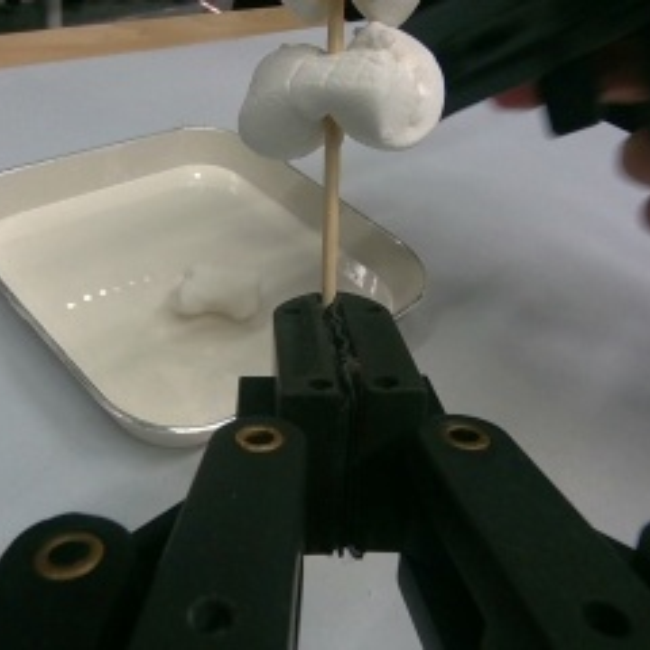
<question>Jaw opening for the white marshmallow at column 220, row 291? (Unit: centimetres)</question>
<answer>about 1.8 centimetres</answer>
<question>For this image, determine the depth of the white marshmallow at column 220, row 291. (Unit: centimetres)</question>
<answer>about 22.8 centimetres</answer>
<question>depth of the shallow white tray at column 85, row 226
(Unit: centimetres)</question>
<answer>about 25.3 centimetres</answer>
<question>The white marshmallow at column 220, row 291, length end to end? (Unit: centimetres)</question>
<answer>about 3.2 centimetres</answer>
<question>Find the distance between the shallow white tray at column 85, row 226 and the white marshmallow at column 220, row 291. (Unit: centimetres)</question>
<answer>about 7.2 centimetres</answer>
